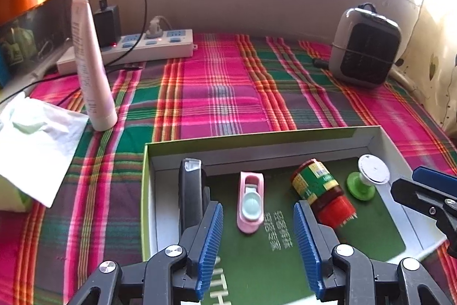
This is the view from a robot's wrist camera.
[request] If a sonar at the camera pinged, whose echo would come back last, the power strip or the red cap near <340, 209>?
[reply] the power strip
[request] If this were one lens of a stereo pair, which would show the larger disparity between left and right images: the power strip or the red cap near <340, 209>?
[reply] the red cap
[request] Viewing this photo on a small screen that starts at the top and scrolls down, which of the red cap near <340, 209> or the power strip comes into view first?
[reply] the power strip
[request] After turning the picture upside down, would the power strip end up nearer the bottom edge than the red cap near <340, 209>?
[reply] yes
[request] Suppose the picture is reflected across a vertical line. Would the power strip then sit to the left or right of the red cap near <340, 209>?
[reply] right
